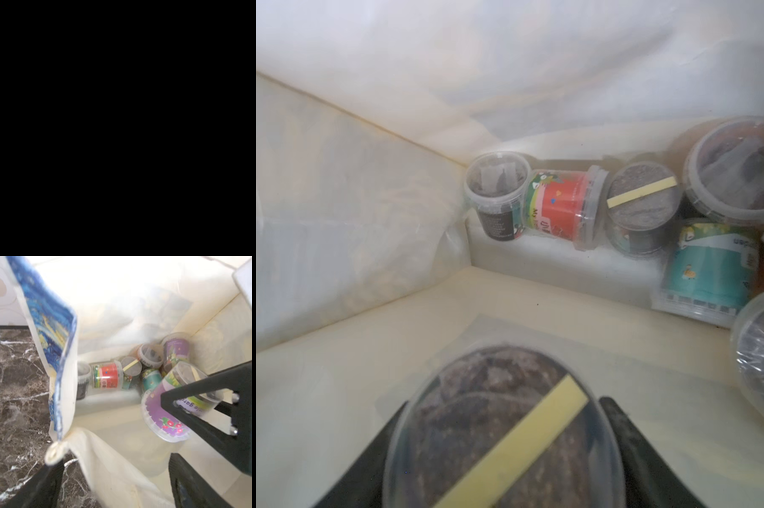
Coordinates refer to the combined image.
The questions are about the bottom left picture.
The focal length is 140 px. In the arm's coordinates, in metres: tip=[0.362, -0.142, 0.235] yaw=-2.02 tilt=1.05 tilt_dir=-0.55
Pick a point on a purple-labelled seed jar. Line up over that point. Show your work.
Purple-labelled seed jar: pixel (162, 417)
Going straight down, the gripper lands at: (97, 473)
Offset right in the picture ~ 0.056 m
Offset up in the picture ~ 0.043 m
Picture right, in the arm's axes = (cos(yaw), sin(yaw)) = (cos(-2.02), sin(-2.02)) = (-0.434, -0.901)
Picture up, in the arm's axes = (-sin(yaw), cos(yaw)) = (0.901, -0.434)
Move = offset right * picture right + offset up * picture up = 0.056 * (-0.434, -0.901) + 0.043 * (0.901, -0.434) = (0.014, -0.069) m
New position = tip + move = (0.362, -0.142) + (0.014, -0.069) = (0.376, -0.211) m
Length of the move = sqrt(0.014**2 + (-0.069)**2) = 0.070 m
Lined up already (within 0.02 m)? 0.070 >= 0.02, so no
